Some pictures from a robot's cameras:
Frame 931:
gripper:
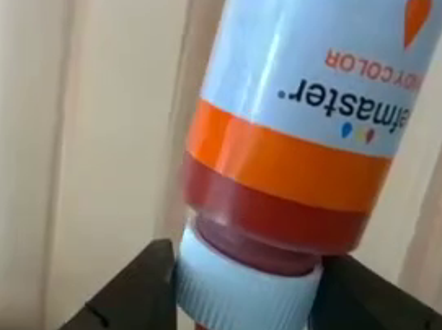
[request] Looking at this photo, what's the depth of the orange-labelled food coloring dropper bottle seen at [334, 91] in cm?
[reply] about 8.2cm
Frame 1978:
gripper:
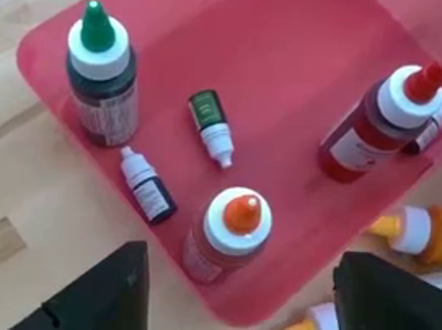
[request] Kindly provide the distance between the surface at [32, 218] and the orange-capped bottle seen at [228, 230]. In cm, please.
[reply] about 13.9cm
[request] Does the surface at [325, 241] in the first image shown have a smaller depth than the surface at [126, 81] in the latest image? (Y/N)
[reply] Y
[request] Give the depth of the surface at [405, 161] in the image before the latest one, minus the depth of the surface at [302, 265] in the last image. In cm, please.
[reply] -5.5cm
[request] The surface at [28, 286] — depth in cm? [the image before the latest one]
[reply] about 29.0cm
